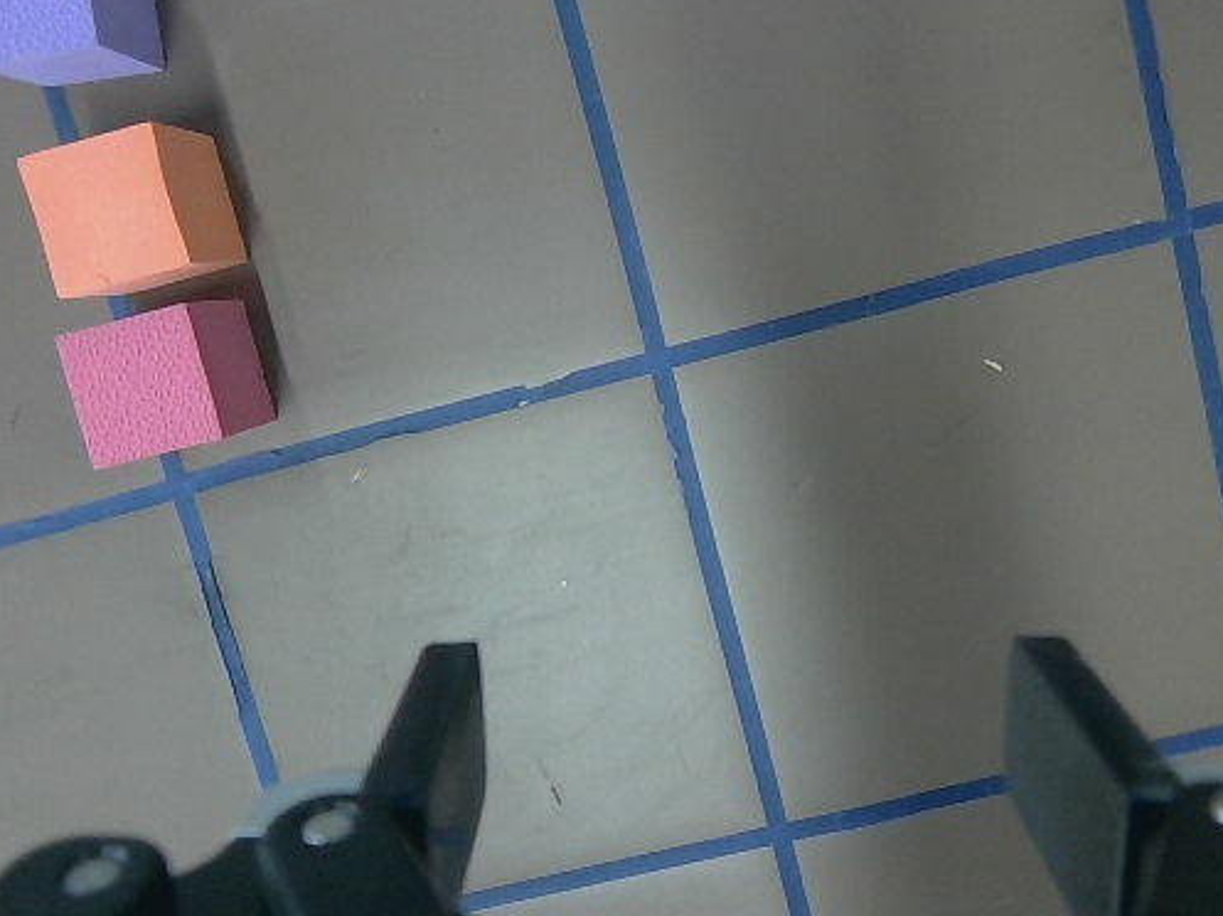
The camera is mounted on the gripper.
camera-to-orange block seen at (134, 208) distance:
48.0cm
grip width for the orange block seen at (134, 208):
7.9cm
